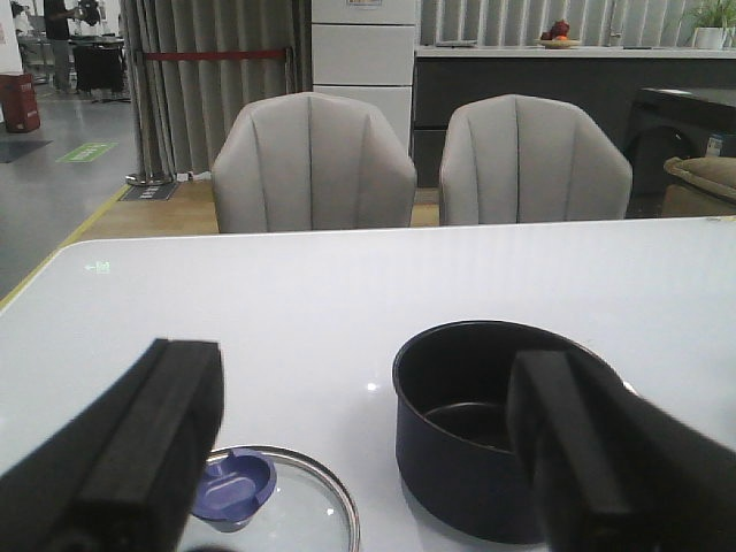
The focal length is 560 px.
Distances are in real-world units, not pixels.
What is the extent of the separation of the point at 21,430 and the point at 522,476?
0.42 m

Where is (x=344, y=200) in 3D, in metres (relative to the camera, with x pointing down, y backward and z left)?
(-0.125, -1.417, 0.062)

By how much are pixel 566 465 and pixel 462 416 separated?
17.69 inches

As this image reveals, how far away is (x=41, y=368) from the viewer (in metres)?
0.58

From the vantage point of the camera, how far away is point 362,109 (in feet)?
4.64

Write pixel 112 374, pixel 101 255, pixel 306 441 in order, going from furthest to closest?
pixel 101 255 > pixel 112 374 > pixel 306 441

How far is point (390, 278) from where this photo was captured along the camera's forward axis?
0.79m

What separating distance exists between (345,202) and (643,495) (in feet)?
4.44

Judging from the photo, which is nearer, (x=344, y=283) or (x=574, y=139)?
(x=344, y=283)

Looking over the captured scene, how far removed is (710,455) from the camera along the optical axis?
0.07m

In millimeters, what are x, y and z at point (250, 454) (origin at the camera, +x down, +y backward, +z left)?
(141, -391, 82)

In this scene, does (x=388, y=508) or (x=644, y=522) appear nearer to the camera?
(x=644, y=522)

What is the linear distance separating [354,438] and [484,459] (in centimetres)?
15.9

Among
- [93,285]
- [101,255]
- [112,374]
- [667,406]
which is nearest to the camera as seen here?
[667,406]

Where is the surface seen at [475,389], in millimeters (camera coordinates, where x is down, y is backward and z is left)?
(129, -527, -99)

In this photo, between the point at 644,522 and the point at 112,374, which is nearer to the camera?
the point at 644,522

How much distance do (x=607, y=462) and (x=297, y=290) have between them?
0.69m

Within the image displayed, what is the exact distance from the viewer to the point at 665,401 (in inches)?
21.19

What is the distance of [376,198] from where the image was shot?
1.38 meters

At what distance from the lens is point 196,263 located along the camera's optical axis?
2.703ft

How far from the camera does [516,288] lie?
2.536 feet

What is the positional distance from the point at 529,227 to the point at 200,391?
95.6 cm

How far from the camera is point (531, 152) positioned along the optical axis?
1.46 metres
